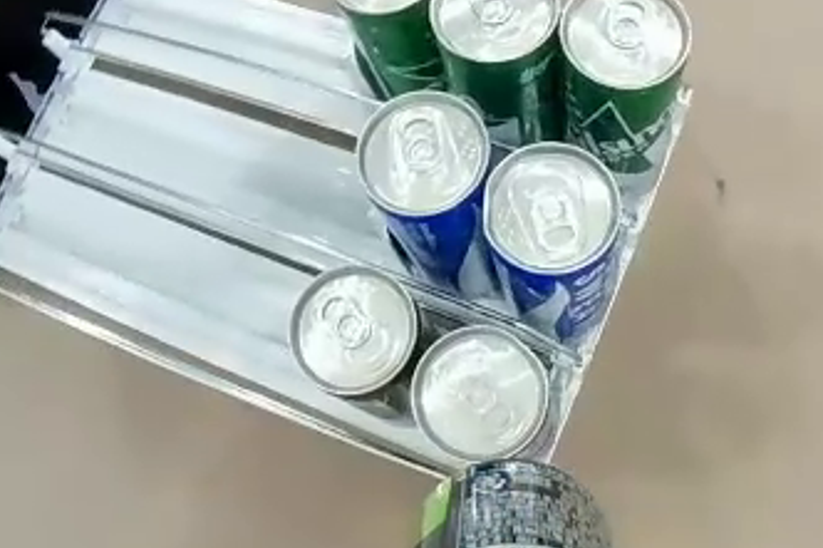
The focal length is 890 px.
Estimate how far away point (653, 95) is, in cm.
33.7
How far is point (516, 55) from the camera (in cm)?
33.3
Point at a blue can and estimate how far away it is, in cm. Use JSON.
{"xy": [551, 212], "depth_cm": 32.4}
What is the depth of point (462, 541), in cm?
15.8
